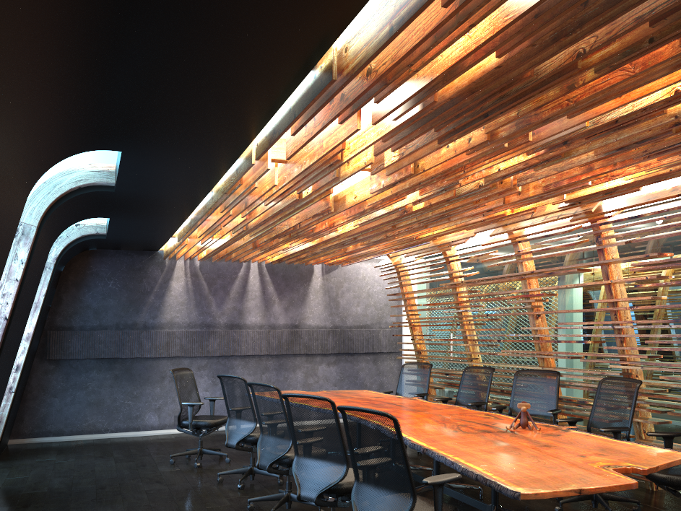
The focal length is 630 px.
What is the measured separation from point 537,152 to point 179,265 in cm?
795

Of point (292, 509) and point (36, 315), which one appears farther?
point (36, 315)

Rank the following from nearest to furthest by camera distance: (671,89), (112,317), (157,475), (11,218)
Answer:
(671,89) → (11,218) → (157,475) → (112,317)

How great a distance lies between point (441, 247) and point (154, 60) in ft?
20.7

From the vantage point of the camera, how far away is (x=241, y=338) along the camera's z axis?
11.5m

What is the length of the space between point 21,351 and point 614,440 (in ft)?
24.3

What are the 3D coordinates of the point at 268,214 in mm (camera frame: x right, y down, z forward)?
(-806, -459, 7085)

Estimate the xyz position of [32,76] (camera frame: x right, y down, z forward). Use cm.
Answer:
(-156, -90, 314)

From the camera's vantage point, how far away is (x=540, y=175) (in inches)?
211

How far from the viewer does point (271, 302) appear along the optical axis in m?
11.8

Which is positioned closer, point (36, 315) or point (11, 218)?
point (11, 218)

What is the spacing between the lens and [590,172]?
209 inches

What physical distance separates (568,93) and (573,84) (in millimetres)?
72

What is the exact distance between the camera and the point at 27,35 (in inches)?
107

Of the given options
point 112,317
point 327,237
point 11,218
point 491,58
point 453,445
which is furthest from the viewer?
point 112,317

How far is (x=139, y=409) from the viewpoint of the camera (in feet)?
35.5

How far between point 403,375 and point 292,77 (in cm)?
677

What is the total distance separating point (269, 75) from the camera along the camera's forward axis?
357cm

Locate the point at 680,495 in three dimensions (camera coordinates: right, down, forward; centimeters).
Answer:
(250, 175, 493)

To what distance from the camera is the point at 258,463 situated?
19.8 feet

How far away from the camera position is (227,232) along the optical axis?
8.19 metres

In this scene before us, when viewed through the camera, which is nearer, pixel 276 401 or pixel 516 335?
pixel 276 401

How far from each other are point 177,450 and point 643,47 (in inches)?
331
